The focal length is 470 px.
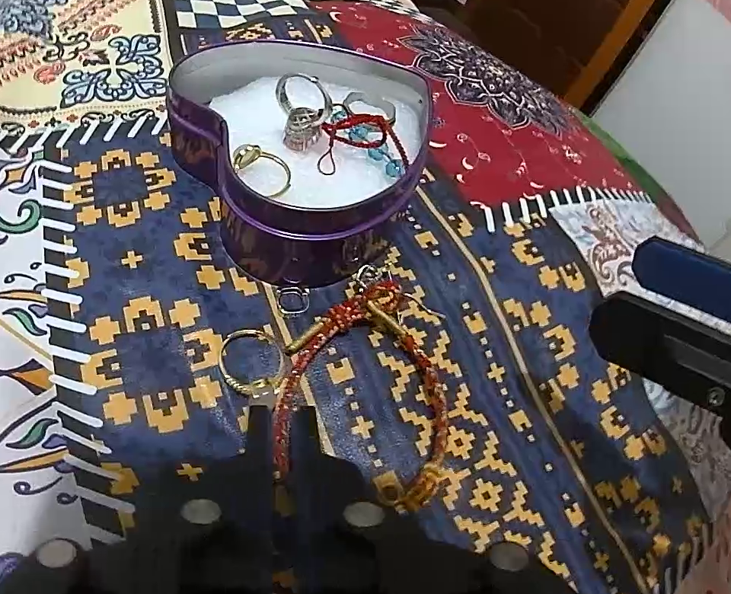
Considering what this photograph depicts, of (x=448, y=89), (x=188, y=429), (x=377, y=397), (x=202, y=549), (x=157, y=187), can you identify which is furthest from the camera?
(x=448, y=89)

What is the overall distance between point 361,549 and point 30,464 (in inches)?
2.87

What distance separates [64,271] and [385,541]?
122 millimetres

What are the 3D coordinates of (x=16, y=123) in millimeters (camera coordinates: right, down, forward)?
(-141, -74, 144)

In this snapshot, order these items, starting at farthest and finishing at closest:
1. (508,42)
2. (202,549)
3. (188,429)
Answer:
(508,42)
(188,429)
(202,549)

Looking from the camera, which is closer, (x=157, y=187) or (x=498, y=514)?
(x=498, y=514)

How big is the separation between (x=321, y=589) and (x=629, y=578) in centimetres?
11.2

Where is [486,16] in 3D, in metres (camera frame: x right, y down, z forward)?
(0.595, -1.243, 1.787)

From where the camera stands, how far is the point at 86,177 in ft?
0.483

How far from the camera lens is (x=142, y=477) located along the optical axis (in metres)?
0.097

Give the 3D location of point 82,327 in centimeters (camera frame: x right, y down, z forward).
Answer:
(-8.1, 0.9, 11.7)

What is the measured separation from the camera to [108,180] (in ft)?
0.492

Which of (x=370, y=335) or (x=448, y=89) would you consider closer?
(x=370, y=335)

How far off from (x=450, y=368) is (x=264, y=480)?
0.253 feet

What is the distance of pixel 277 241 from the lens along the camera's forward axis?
13.2cm

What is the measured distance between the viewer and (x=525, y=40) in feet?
5.525

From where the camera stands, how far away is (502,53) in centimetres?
180.5

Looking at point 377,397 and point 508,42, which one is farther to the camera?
point 508,42

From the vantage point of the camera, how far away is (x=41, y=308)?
0.116m

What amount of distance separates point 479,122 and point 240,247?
0.148 metres

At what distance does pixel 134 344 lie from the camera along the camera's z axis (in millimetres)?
120

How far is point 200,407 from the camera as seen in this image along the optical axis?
0.117m

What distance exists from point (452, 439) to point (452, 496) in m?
0.017
